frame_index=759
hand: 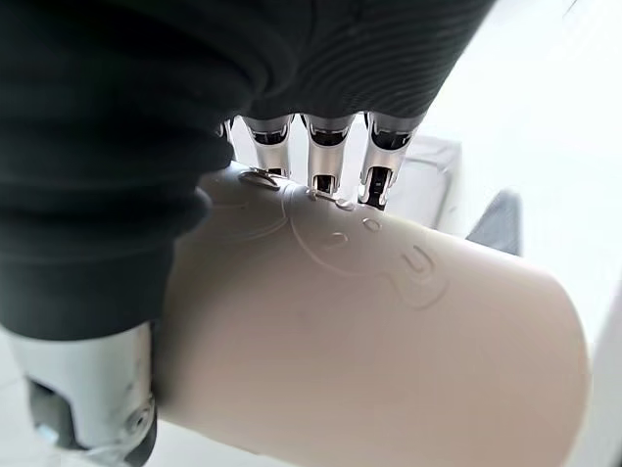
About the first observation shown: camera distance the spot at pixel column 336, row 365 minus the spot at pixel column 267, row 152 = -6 cm
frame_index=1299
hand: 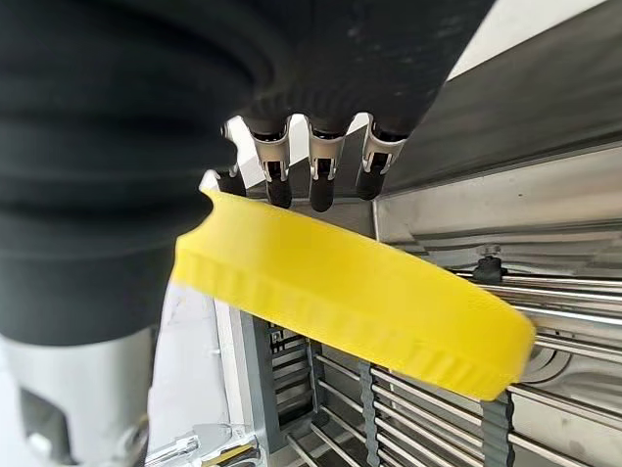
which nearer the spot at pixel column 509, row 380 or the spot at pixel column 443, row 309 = the spot at pixel column 443, row 309
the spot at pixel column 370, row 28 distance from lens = 6 cm
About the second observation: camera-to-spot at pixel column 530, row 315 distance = 17 cm
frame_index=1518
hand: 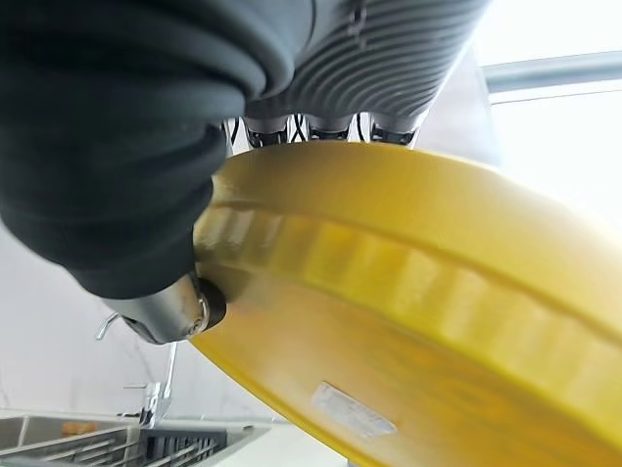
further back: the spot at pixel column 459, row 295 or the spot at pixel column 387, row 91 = the spot at pixel column 387, row 91
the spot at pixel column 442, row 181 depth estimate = 7 cm
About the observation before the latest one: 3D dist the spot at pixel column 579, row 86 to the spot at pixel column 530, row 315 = 11 cm
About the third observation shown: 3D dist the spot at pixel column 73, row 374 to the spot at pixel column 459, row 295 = 115 cm
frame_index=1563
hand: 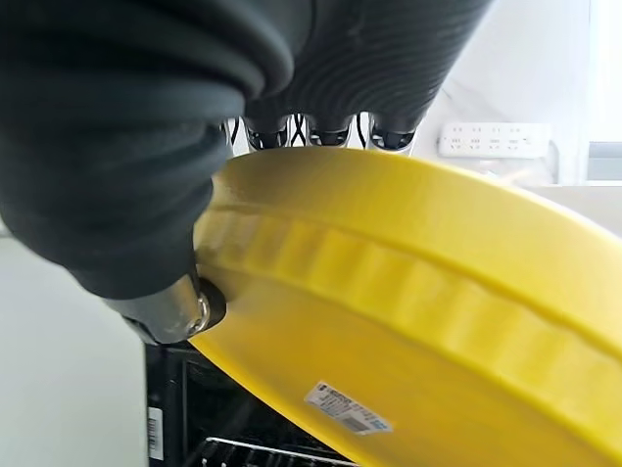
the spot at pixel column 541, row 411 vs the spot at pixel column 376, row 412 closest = the spot at pixel column 541, row 411
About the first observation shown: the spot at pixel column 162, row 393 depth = 8 cm
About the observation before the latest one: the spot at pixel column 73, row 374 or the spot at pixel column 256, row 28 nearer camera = the spot at pixel column 256, row 28
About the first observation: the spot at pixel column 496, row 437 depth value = 8 cm
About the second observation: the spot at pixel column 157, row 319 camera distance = 6 cm
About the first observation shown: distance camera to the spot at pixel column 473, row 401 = 8 cm
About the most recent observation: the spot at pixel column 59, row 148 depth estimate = 4 cm
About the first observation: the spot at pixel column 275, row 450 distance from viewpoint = 8 cm
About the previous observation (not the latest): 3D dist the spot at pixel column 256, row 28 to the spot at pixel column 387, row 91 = 5 cm
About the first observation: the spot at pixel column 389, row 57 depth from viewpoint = 6 cm
